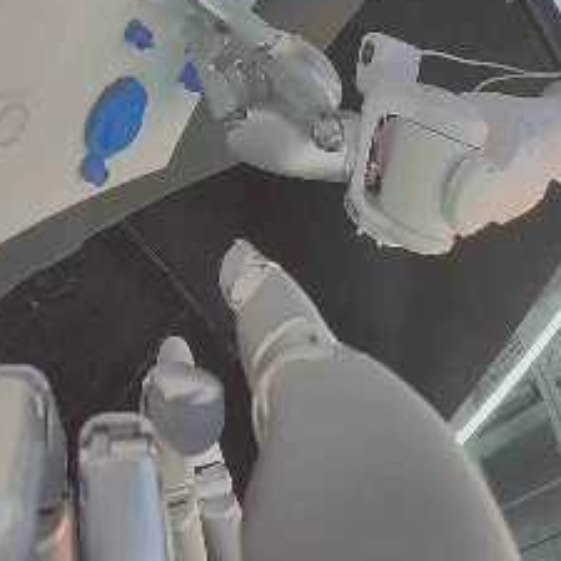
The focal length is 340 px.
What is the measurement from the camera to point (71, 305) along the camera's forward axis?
0.668 metres

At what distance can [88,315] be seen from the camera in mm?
692

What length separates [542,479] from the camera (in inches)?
81.36

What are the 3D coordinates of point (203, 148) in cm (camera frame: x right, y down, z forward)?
(-12.1, -17.5, 53.7)

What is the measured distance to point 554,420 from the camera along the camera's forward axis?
2.044 m

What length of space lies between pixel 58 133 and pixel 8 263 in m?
0.110

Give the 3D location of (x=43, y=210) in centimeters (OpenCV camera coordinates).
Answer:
(-20.4, -6.2, 25.7)

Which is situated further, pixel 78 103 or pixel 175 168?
pixel 175 168

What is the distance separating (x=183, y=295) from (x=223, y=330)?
131 millimetres

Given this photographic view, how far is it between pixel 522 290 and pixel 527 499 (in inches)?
81.81

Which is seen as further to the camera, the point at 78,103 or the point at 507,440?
the point at 507,440

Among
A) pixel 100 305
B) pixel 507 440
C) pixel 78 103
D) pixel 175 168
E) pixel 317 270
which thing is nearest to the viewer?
pixel 78 103

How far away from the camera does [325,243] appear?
1.138 meters

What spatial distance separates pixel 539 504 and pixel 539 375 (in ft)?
2.957

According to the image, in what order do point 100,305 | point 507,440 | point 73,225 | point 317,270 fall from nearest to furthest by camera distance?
point 73,225 → point 100,305 → point 317,270 → point 507,440

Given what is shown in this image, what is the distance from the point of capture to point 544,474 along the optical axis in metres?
2.073

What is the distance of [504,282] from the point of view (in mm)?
1167

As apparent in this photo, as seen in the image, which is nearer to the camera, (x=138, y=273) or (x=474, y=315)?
(x=138, y=273)

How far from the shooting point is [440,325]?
118.1cm

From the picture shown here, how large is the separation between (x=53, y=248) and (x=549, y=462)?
3261 millimetres

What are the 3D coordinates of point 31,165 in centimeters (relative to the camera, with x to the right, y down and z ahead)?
(-18.0, -8.0, 21.2)

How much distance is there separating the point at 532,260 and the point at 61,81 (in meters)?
1.500

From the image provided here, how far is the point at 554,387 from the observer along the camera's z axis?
2.209m
